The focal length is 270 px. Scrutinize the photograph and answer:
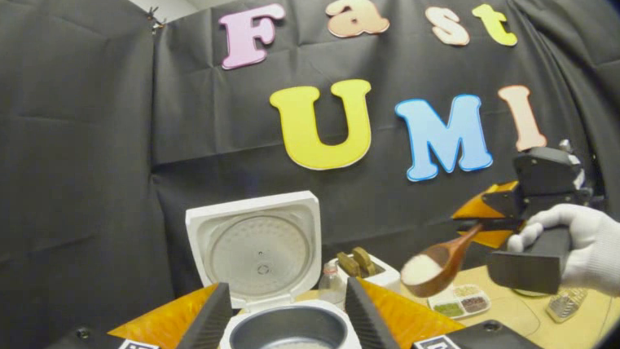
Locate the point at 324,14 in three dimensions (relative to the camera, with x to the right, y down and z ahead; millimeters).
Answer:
(81, -754, 893)

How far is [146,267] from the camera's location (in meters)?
0.746

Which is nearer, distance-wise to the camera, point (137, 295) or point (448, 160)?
point (137, 295)

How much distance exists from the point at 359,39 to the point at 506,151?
780 mm

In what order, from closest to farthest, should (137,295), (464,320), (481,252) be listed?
1. (464,320)
2. (137,295)
3. (481,252)

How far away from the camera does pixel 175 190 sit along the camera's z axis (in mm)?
931

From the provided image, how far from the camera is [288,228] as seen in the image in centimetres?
48.9

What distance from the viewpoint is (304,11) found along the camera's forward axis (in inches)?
35.44

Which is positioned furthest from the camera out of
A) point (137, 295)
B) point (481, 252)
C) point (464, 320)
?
point (481, 252)

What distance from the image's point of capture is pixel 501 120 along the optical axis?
836 millimetres

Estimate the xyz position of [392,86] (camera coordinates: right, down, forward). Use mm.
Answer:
(313, -365, 886)

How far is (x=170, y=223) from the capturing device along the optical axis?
0.933 m

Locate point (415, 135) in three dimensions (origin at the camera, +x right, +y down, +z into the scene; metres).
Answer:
(0.384, -0.156, 0.882)

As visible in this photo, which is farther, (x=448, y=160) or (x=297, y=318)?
(x=448, y=160)

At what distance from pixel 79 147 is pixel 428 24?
55.69 inches

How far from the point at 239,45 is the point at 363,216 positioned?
913 mm

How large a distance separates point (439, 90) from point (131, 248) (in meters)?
1.301

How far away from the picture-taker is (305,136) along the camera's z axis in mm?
897

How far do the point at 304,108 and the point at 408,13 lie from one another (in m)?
0.690

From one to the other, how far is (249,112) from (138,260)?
0.741 m

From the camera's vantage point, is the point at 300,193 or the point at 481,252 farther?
the point at 481,252

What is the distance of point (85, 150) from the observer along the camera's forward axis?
1.910ft

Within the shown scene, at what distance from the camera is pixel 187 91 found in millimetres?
932
